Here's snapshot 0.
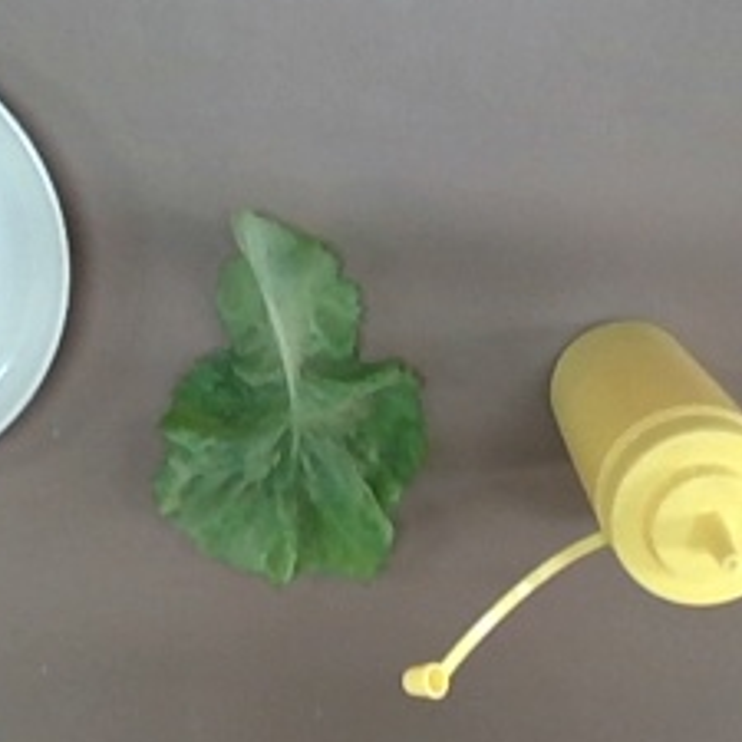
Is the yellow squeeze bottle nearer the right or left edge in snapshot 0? right
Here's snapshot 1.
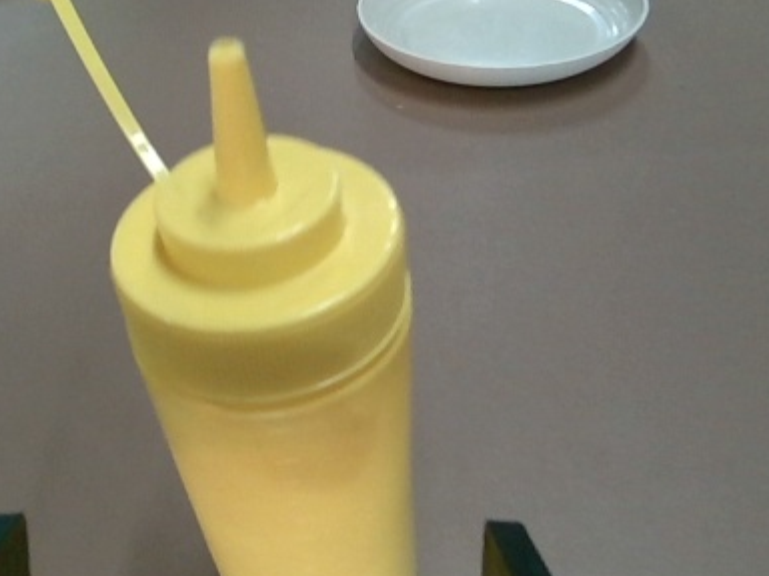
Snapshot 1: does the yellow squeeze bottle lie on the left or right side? left
